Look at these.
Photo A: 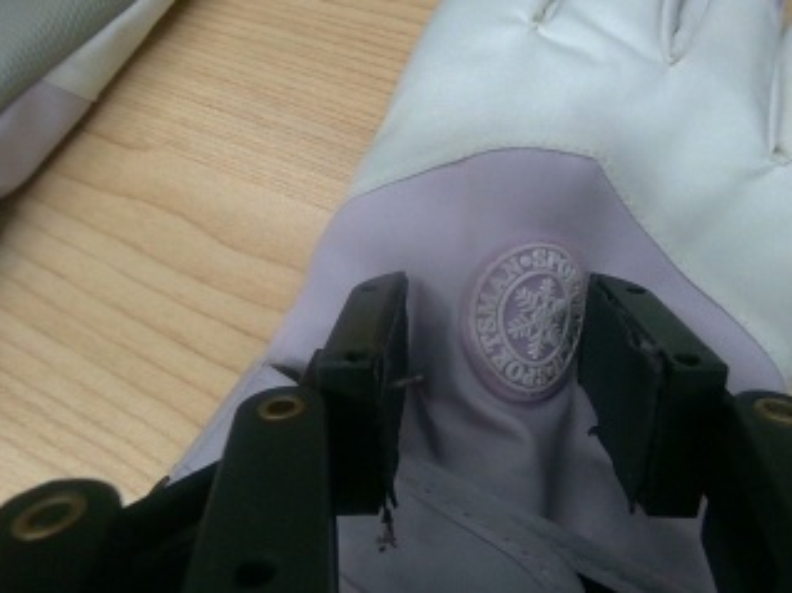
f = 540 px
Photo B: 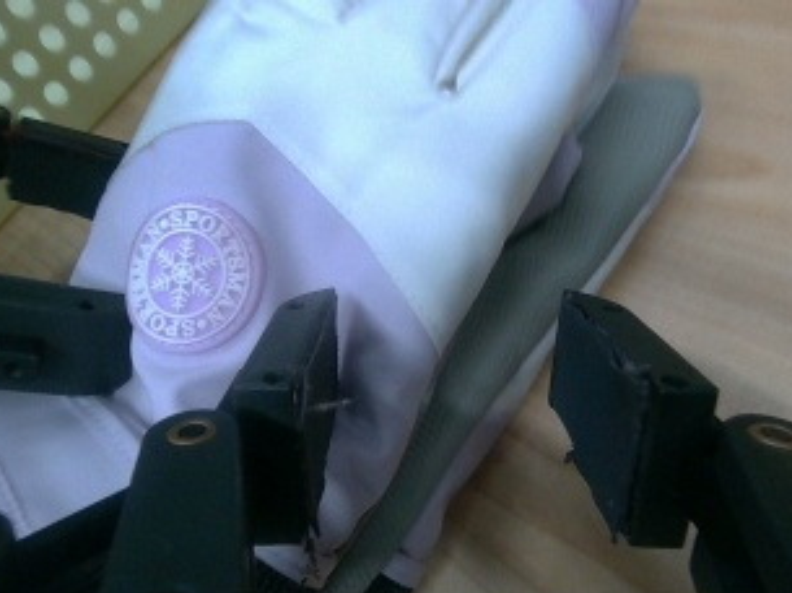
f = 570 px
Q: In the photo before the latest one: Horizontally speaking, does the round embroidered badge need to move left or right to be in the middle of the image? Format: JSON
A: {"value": "left"}
